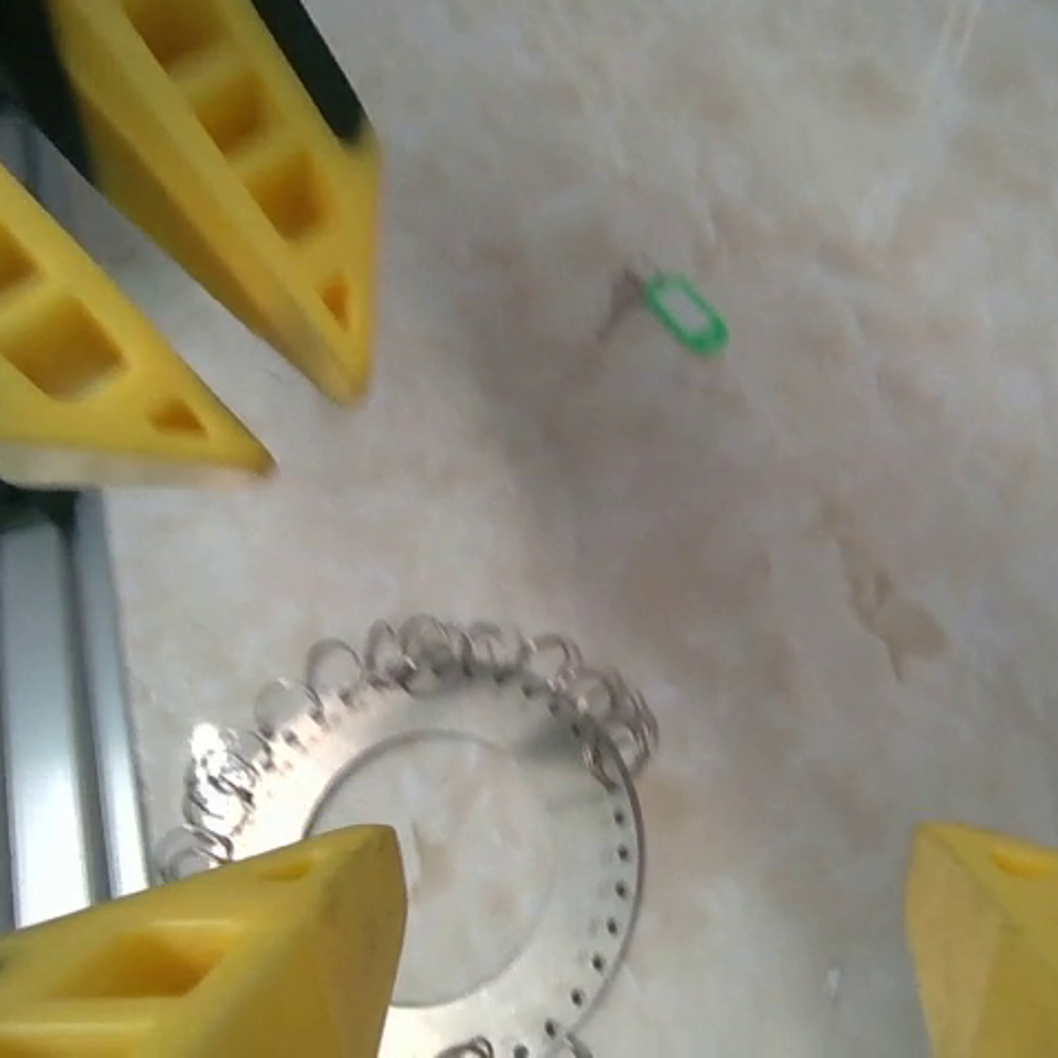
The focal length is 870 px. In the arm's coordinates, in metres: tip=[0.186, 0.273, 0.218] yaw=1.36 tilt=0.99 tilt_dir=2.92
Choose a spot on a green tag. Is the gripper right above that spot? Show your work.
Green tag: at (673, 296)
Spot straight below the gripper: (641, 987)
Gap right in the image ≈ 0.014 m
Gap up in the image ≈ 0.291 m
Image right, in the arm's axes = (cos(yaw), sin(yaw)) = (cos(1.36), sin(1.36)) = (0.209, 0.978)
Image up, in the arm's axes = (-sin(yaw), cos(yaw)) = (-0.978, 0.209)
Move = gap right × image right + gap up × image up = 0.014 × (0.209, 0.978) + 0.291 × (-0.978, 0.209) = (-0.282, 0.075) m
Goal = tip + move = (0.186, 0.273) + (-0.282, 0.075) = (-0.096, 0.348) m
Length of the move = √((-0.282)² + 0.075²) = 0.292 m
Lined up (within 0.02 m)? 0.292 ≥ 0.02, so no
